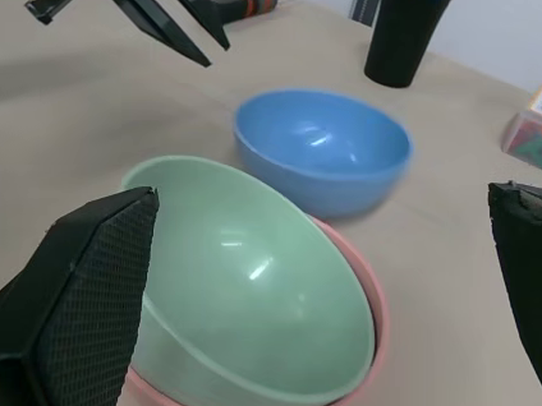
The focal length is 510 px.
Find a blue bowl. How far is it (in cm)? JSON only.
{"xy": [324, 152], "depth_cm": 42.0}
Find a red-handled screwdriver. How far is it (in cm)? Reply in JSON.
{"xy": [253, 0], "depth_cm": 70.4}
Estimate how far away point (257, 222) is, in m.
0.296
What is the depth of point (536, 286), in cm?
8.0
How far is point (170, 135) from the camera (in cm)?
41.9
